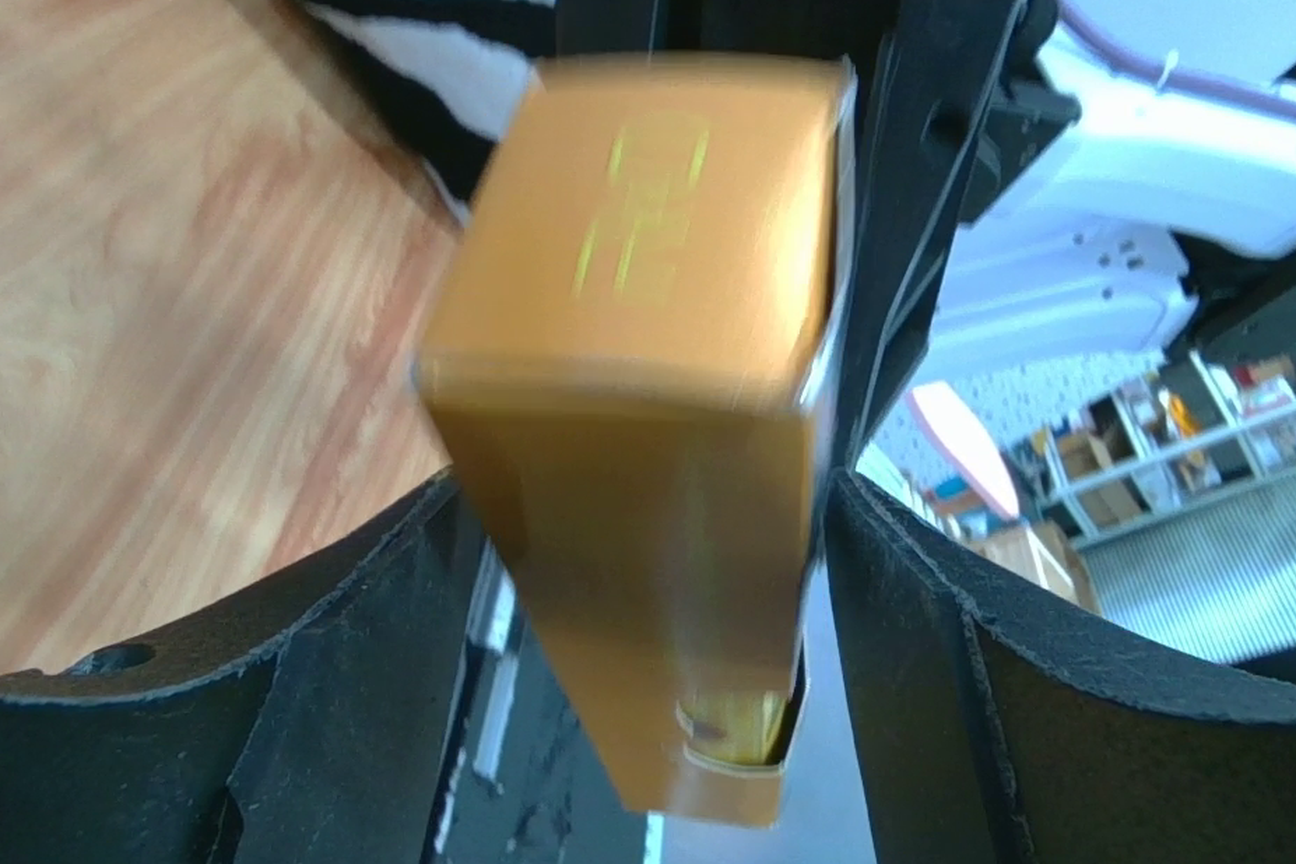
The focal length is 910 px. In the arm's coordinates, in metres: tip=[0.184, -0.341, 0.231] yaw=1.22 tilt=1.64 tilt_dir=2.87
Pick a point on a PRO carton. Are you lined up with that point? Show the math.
PRO carton: at (627, 347)
Where the gripper would land, going straight down: (59, 818)
Gap right in the image ~ -0.048 m (as if seen from straight overhead; perspective puts the point's pixel right of the landing spot)
Gap up in the image ~ -0.032 m (as if seen from straight overhead; perspective puts the point's pixel above the landing spot)
Image right, in the arm's axes = (cos(yaw), sin(yaw)) = (cos(1.22), sin(1.22)) = (0.344, 0.939)
Image up, in the arm's axes = (-sin(yaw), cos(yaw)) = (-0.939, 0.344)
Move = gap right * image right + gap up * image up = -0.048 * (0.344, 0.939) + (-0.032) * (-0.939, 0.344) = (0.014, -0.056) m
Target = tip + move = (0.184, -0.341) + (0.014, -0.056) = (0.198, -0.397) m
Length of the move = sqrt(0.014**2 + (-0.056)**2) = 0.058 m
Lined up (within 0.02 m)? 0.058 >= 0.02, so no
